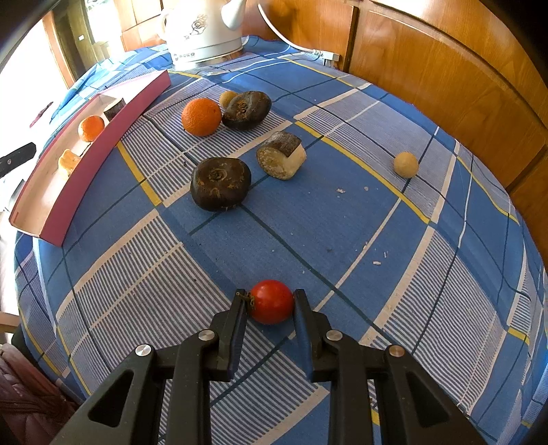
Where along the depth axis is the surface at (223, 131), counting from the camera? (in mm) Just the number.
185
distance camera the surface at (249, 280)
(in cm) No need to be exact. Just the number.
13
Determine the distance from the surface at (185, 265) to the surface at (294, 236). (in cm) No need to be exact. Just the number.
8
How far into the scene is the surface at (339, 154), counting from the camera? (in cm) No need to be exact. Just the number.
17
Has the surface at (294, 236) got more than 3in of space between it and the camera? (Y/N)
Y
